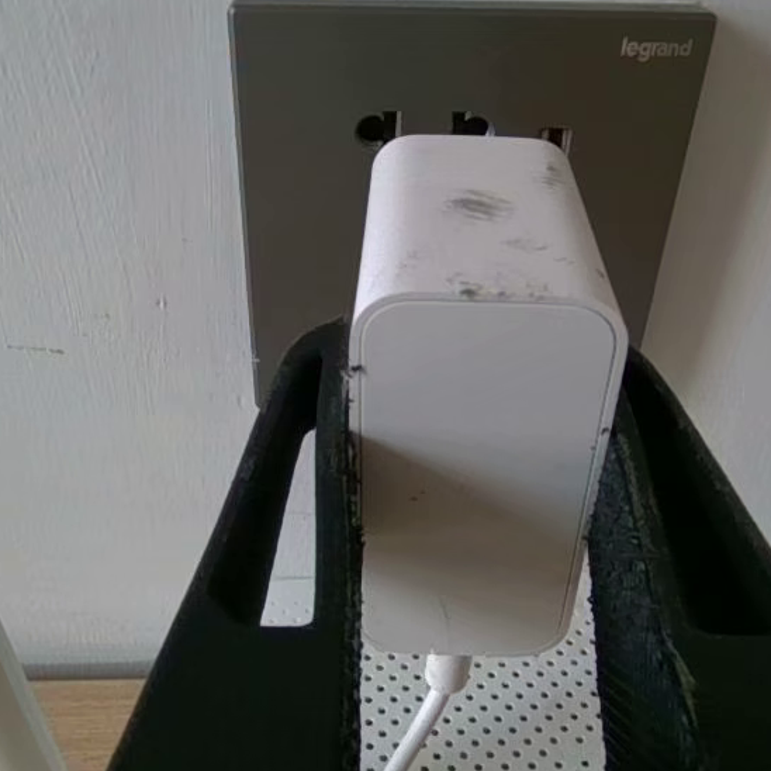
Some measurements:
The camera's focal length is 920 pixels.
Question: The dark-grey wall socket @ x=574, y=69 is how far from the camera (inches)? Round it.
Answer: roughly 6 in

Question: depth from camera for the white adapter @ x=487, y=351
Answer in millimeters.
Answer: roughly 91 mm

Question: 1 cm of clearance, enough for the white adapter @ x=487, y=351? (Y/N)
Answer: N

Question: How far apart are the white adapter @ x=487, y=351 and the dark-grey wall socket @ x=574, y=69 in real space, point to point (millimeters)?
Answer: roughly 95 mm

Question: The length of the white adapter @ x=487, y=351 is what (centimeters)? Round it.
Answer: roughly 7 cm

